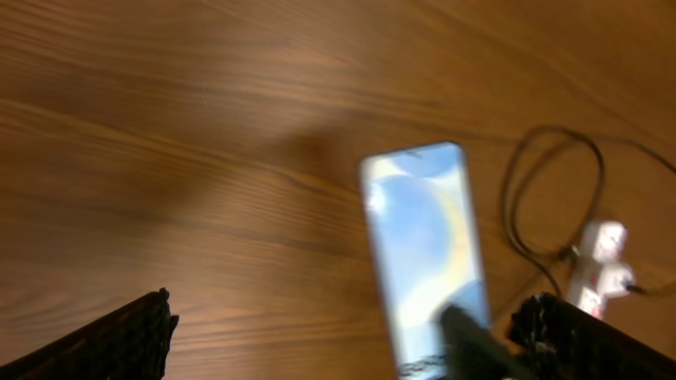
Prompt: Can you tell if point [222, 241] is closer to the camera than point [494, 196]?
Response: Yes

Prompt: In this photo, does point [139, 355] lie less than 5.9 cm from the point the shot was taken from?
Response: No

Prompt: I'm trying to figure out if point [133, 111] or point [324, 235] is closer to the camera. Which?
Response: Point [133, 111]

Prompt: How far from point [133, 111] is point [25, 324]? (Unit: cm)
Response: About 21.9 cm

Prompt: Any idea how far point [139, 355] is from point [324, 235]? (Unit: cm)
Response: About 31.4 cm

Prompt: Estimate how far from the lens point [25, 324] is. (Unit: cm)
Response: About 31.0 cm

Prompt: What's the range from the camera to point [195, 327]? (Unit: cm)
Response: About 36.6 cm

